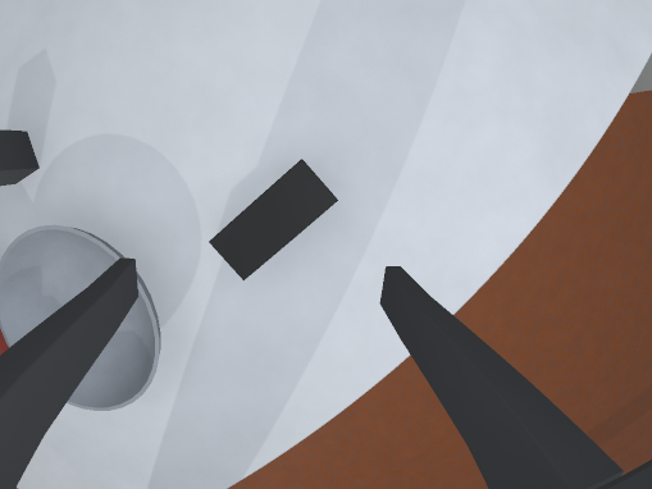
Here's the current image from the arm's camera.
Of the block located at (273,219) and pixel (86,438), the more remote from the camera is pixel (86,438).
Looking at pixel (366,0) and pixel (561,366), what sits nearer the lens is pixel (366,0).
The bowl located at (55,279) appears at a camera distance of 9.7 inches.
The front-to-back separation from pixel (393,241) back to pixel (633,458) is 45.1 inches.
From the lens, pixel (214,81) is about 9.0 inches away.
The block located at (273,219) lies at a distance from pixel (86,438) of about 11.0 inches.
